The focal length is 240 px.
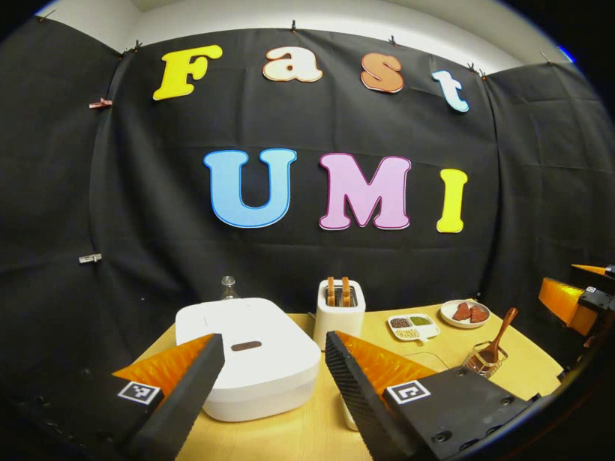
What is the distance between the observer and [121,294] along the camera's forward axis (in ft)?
2.335

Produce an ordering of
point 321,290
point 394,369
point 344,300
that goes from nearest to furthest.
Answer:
point 394,369 < point 344,300 < point 321,290

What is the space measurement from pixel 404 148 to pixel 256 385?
933 mm

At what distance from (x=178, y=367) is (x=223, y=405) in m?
0.288

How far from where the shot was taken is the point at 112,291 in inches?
27.28

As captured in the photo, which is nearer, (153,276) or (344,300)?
(344,300)

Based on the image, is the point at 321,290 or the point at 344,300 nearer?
the point at 344,300

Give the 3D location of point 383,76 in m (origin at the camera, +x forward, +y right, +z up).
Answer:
(0.774, 0.352, 0.718)

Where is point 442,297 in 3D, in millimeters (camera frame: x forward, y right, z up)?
(916, 618, -332)

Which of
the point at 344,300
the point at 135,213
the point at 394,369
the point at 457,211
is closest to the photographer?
the point at 394,369

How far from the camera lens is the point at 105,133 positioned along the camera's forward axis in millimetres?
635

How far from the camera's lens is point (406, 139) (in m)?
0.821

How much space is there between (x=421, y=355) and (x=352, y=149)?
78.6 cm

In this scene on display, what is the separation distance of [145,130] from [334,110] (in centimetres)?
74.2

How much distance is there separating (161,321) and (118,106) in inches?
41.59

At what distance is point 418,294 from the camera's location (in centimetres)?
89.6

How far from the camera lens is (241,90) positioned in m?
0.751

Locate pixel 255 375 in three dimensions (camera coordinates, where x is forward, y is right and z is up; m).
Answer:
(0.275, -0.064, -0.235)

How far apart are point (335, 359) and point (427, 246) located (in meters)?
0.890

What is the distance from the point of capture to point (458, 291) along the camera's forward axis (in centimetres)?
92.4

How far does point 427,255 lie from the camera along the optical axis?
0.886 meters

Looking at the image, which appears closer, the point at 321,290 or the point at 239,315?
the point at 239,315

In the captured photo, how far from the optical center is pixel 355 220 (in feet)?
2.771
